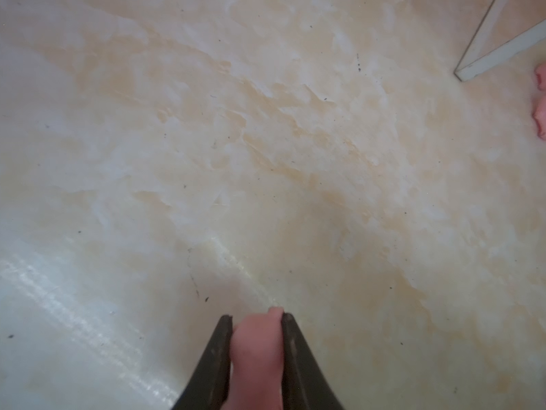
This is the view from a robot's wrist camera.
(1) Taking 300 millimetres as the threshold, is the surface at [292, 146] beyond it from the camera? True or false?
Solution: false
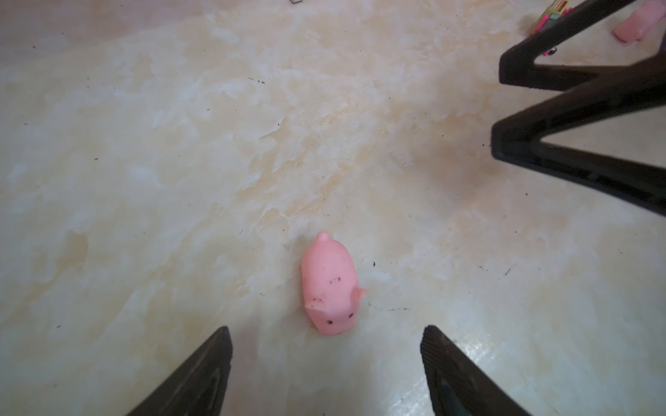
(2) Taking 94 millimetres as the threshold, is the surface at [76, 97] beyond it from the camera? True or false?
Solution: true
